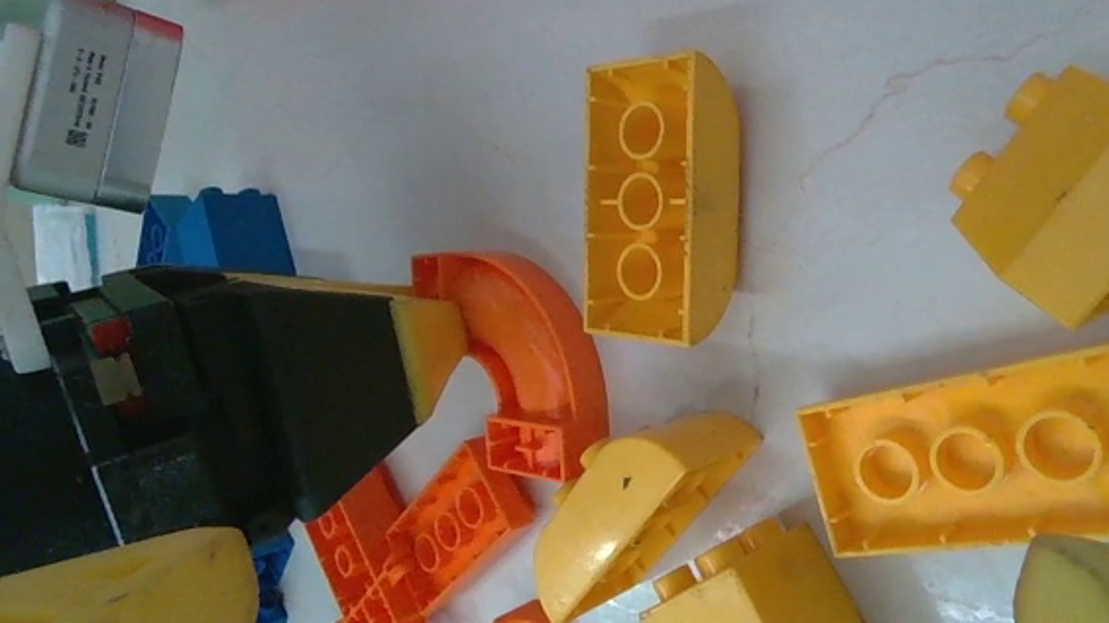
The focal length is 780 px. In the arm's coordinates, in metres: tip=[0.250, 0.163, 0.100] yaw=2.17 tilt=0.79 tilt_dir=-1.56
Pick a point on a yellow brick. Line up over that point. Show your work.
Yellow brick: at (1050, 445)
Spot straight below the gripper: (885, 444)
Gap right in the image ≈ 0.029 m
Gap up in the image ≈ 0.005 m
Image right, in the arm's axes = (cos(yaw), sin(yaw)) = (cos(2.17), sin(2.17)) = (-0.564, 0.826)
Image up, in the arm's axes = (-sin(yaw), cos(yaw)) = (-0.826, -0.564)
Move = gap right * image right + gap up * image up = 0.029 * (-0.564, 0.826) + 0.005 * (-0.826, -0.564) = (-0.020, 0.021) m
New position = tip + move = (0.250, 0.163) + (-0.020, 0.021) = (0.230, 0.184) m
Distance to move = sqrt((-0.020)^2 + 0.021^2) = 0.029 m
Lined up before moving (within 0.02 m)? 0.029 >= 0.02, so no
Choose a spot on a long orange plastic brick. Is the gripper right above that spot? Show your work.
Long orange plastic brick: at (474, 508)
Spot straight below the gripper: (885, 444)
Gap right in the image ≈ -0.136 m
Gap up in the image ≈ -0.044 m
Image right, in the arm's axes = (cos(yaw), sin(yaw)) = (cos(2.17), sin(2.17)) = (-0.564, 0.826)
Image up, in the arm's axes = (-sin(yaw), cos(yaw)) = (-0.826, -0.564)
Move = gap right * image right + gap up * image up = -0.136 * (-0.564, 0.826) + (-0.044) * (-0.826, -0.564) = (0.113, -0.088) m
New position = tip + move = (0.250, 0.163) + (0.113, -0.088) = (0.363, 0.075) m
Distance to move = sqrt(0.113^2 + (-0.088)^2) = 0.143 m
Lined up (within 0.02 m)? 0.143 >= 0.02, so no
